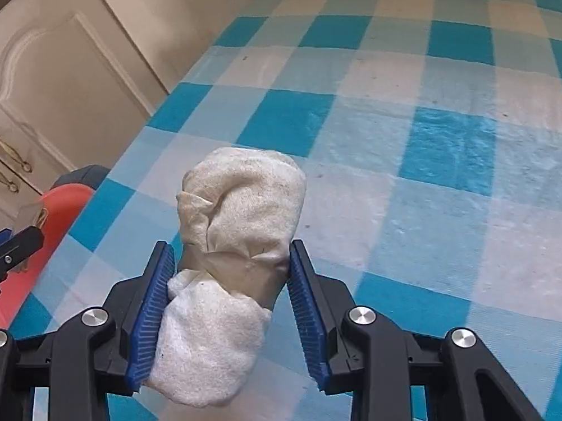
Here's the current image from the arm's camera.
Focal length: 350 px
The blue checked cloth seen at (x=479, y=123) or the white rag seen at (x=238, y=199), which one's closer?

The white rag.

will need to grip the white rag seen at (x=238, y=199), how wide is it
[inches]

About 1.4 inches.

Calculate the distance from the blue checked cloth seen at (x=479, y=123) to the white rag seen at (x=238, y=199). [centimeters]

About 16.0 centimeters.

